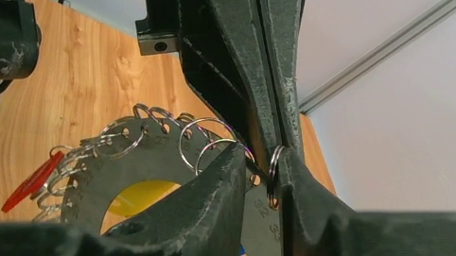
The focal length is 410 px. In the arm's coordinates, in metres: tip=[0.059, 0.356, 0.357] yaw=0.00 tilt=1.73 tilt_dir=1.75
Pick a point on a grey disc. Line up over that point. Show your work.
Grey disc: at (151, 162)
Where the gripper would land: (260, 151)
Gap right in the image ~ -0.021 m
Gap up in the image ~ 0.009 m (measured in the arm's xy plane; from this camera angle, the point appears below the landing spot)
Image right, in the arm's axes = (cos(yaw), sin(yaw)) = (cos(0.00), sin(0.00)) = (1.000, 0.000)
Image up, in the arm's axes = (-sin(yaw), cos(yaw)) = (0.000, 1.000)
Move = gap right * image right + gap up * image up = -0.021 * (1.000, 0.000) + 0.009 * (0.000, 1.000) = (-0.021, 0.009) m
Goal = tip + move = (0.059, 0.356) + (-0.021, 0.009) = (0.038, 0.365) m
Distance to move = sqrt((-0.021)**2 + 0.009**2) = 0.023 m
Already lined up (within 0.02 m)? 0.023 >= 0.02, so no
